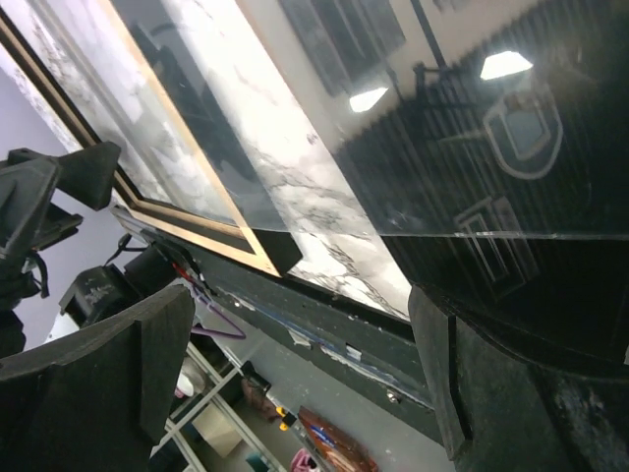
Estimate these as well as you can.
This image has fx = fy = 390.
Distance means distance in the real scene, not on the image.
**how far is it point (40,142) to point (169,41)
Roughly is fine. Don't use digits.**
sixty-seven centimetres

**If you stretched a string from point (461,336) straight to point (456,65), how long would it be? Roughly is fine. Don't use digits.**
seven centimetres

**Give me the depth of point (169,41). Roughly is fine. Don't use digits.**
seventeen centimetres

**Which sits further from the lens, point (461,336) or point (306,43)?**
point (306,43)

**need distance point (306,43) to point (194,281)
Roughly is fine. Don't use digits.**
fifty centimetres

**What's the camera's distance to point (194,281)? Roughly is fine. Don't use digits.**
fifty-seven centimetres

**depth check: point (456,65) vs point (40,142), which is farther**
point (40,142)

**Could you estimate how far point (486,212) is from the camera? Roughly is fine. Don't use digits.**
eleven centimetres

